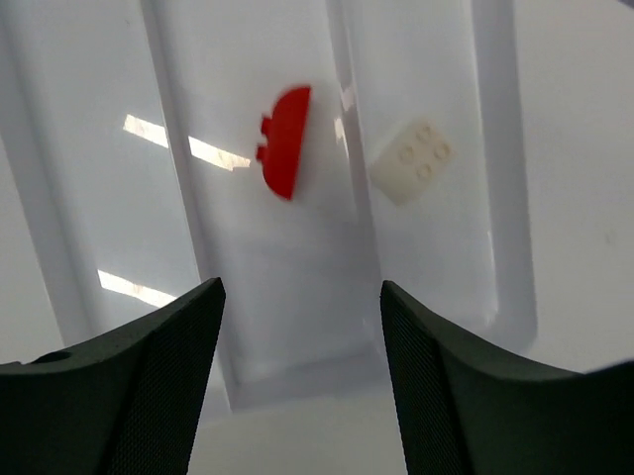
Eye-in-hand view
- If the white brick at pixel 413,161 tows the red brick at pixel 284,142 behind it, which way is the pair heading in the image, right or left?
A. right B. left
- A. right
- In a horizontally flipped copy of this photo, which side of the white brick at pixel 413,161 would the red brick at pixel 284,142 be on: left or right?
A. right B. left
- A. right
